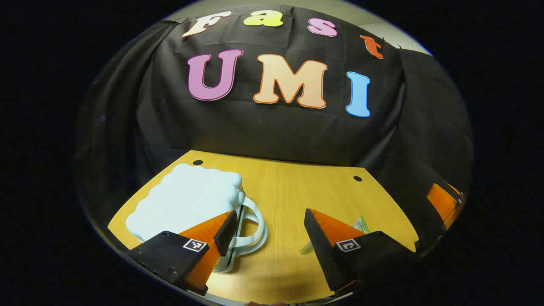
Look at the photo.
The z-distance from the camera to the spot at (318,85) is 21 in.
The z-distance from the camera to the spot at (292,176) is 26 in.
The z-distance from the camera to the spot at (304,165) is 30 in.
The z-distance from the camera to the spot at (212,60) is 18 in.
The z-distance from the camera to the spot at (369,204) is 19 in.
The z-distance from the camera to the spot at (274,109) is 23 in.
